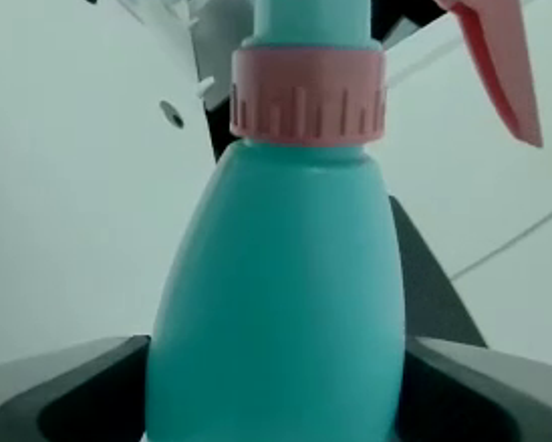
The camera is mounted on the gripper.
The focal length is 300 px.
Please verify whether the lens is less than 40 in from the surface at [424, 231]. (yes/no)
Yes.

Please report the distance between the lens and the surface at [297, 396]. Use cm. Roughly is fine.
Looks like 7 cm.

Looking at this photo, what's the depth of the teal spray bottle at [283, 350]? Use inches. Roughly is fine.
That's 3 in.

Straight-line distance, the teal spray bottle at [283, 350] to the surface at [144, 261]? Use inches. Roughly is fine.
Looks like 11 in.

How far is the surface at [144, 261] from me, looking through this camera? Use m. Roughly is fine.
Somewhere near 0.31 m.

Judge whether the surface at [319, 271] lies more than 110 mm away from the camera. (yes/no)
No.

